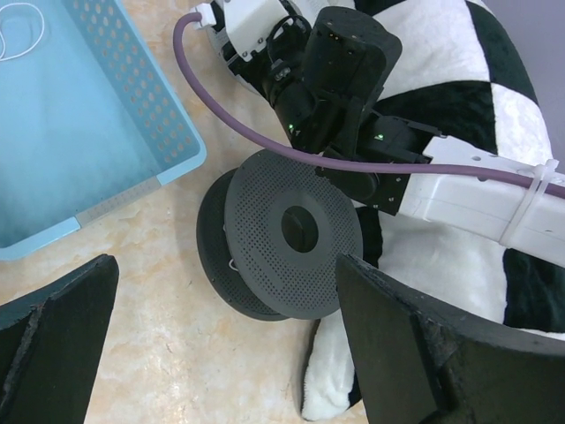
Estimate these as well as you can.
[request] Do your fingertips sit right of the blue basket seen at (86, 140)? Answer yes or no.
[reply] Yes
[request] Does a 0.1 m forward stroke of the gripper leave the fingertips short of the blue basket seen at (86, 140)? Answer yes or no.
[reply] Yes
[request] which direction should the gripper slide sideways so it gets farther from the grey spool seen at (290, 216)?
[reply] left
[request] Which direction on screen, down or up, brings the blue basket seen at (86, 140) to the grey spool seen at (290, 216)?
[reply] down
